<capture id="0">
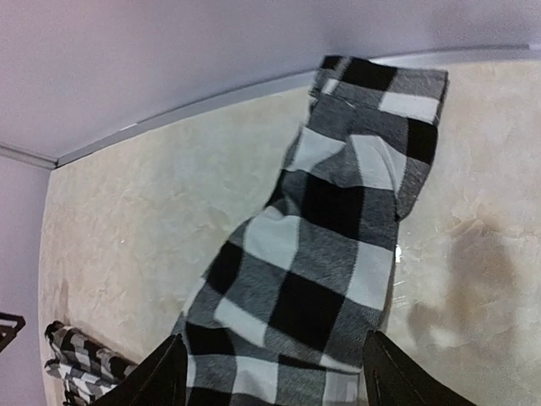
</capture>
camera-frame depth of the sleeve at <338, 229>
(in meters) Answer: 0.166 meters
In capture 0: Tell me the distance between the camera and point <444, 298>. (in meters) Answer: 0.149 meters
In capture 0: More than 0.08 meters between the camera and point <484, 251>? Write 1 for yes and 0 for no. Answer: 1
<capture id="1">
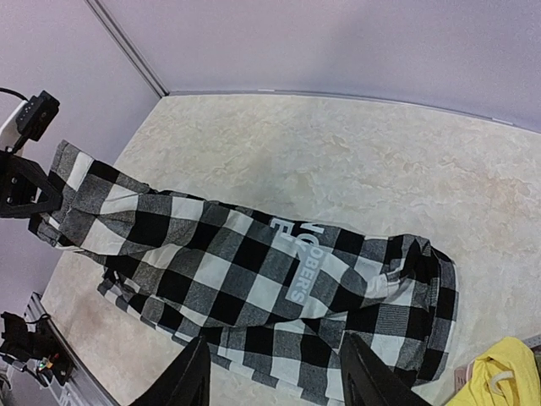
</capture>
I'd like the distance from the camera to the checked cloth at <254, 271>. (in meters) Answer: 0.366 meters
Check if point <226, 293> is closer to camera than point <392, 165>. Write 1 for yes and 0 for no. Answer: 1
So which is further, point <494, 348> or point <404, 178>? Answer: point <404, 178>
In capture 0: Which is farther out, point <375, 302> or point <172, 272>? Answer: point <172, 272>
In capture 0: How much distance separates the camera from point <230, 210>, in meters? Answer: 0.245 meters
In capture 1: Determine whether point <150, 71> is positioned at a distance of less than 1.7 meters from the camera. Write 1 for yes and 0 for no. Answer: 1
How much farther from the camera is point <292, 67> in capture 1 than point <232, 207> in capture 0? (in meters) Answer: 0.319 meters
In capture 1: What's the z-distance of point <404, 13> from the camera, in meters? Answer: 0.351 meters
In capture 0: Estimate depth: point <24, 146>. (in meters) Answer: 0.486 meters
